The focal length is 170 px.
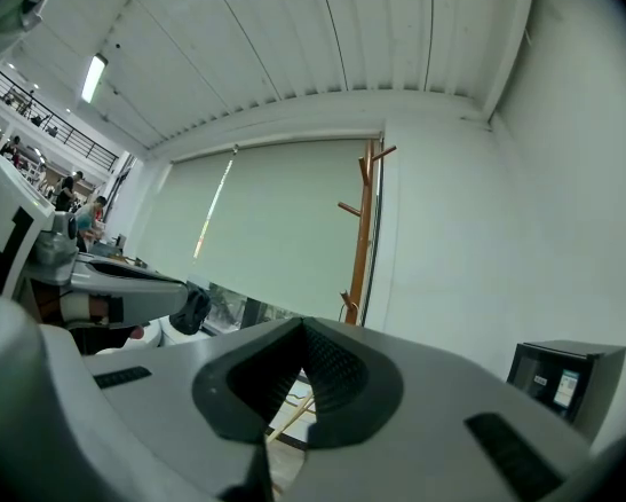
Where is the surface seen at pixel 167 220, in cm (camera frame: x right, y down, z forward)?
(-217.2, -41.5, 206.6)

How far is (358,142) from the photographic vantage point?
4.745 ft

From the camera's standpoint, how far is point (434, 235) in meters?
0.949

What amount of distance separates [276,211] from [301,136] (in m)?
0.870

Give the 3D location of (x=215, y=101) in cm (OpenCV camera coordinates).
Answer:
(-120.6, -185.6, 150.6)

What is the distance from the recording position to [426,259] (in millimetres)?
939

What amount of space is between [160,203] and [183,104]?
1651 mm

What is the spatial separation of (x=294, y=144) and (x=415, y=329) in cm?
193.1

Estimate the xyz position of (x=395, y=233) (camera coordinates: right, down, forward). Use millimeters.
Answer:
(513, -104, 1021)

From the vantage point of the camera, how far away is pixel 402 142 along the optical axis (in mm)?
1123

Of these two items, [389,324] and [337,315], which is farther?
[337,315]

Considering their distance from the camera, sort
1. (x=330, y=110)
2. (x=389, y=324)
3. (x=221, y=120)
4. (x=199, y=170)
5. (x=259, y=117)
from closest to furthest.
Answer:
1. (x=389, y=324)
2. (x=330, y=110)
3. (x=259, y=117)
4. (x=221, y=120)
5. (x=199, y=170)

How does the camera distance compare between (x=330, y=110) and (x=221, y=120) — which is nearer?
(x=330, y=110)

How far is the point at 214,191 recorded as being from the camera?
1.861 m

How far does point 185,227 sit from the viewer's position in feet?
6.194

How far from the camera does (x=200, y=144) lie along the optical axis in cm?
200.6

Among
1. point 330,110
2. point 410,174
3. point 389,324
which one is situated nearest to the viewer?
point 389,324

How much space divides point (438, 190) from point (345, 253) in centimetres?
79.6

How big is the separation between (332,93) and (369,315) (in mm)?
1956

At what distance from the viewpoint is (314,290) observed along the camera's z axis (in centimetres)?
129.9

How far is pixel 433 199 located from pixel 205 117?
2.913m

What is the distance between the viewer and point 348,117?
131.5 centimetres

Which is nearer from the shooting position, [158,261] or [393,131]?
[393,131]
